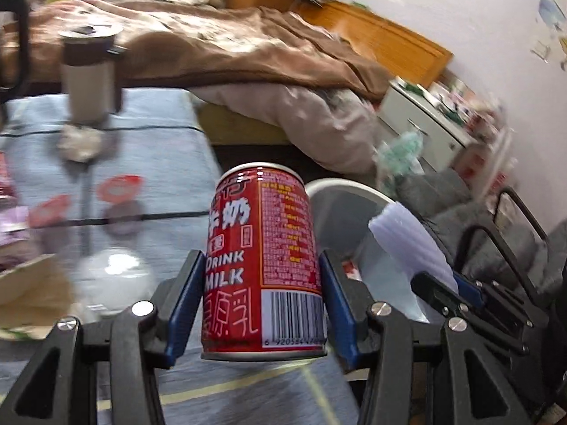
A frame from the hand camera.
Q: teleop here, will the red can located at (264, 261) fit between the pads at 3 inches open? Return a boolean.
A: True
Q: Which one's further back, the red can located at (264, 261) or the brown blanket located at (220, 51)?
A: The brown blanket.
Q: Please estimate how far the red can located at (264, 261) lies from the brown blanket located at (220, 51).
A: Approximately 83.3 centimetres.
